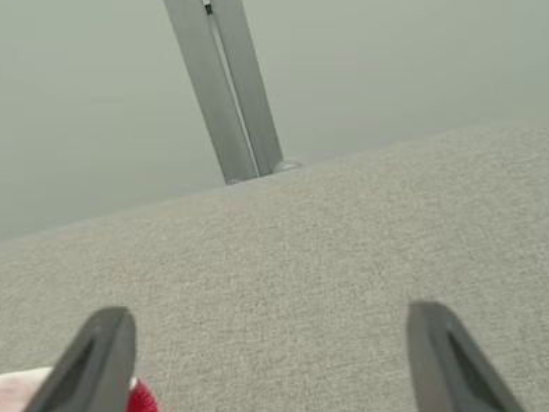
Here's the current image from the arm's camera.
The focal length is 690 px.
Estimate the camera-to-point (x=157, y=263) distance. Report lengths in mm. ~375 millimeters
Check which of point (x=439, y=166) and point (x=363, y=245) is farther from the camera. point (x=439, y=166)
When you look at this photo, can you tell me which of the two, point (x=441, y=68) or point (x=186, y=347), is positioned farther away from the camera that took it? point (x=441, y=68)
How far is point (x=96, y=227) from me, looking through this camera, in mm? ~439 millimeters
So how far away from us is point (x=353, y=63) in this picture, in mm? ~645 millimeters
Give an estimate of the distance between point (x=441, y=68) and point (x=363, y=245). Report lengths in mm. ~351 millimeters
